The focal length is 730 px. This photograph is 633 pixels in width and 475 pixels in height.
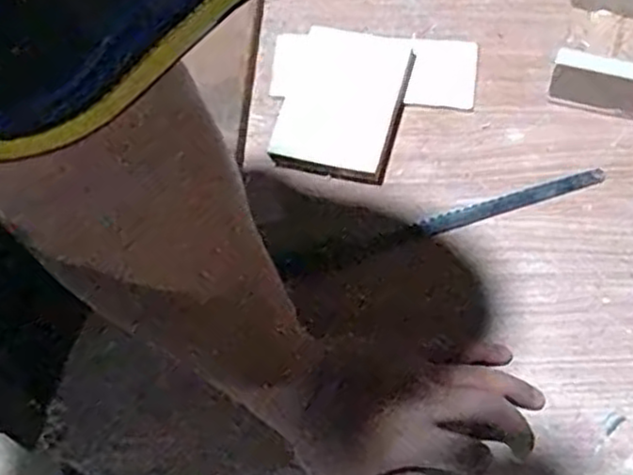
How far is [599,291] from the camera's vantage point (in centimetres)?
50.6

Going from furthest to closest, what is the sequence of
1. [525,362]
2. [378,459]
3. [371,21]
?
[371,21] → [525,362] → [378,459]

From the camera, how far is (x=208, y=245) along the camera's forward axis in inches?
20.15

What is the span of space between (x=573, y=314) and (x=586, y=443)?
8.9cm

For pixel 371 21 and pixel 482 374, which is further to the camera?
pixel 371 21

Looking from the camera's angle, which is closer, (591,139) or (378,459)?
(378,459)

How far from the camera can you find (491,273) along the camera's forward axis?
52.7 cm

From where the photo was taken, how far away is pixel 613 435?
464 millimetres

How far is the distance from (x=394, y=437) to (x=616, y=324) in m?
0.18

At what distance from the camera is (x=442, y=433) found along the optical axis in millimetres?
447

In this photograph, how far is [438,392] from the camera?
1.486 feet

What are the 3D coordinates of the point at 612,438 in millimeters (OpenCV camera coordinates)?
(196, 135, 464)

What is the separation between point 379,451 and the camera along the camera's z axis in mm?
444

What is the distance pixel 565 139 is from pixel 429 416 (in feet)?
0.83

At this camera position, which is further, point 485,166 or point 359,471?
point 485,166

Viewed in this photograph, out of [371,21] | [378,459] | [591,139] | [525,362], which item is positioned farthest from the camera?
[371,21]

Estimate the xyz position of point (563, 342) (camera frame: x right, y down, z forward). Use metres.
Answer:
(0.174, 0.075, 0.497)

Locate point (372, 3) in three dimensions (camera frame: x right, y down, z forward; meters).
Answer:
(0.051, -0.209, 0.646)

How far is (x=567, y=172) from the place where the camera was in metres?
0.55

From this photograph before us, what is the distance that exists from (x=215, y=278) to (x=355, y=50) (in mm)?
245

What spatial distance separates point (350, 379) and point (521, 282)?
15.0cm

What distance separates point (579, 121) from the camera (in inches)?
22.13

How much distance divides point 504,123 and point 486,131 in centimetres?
1.7
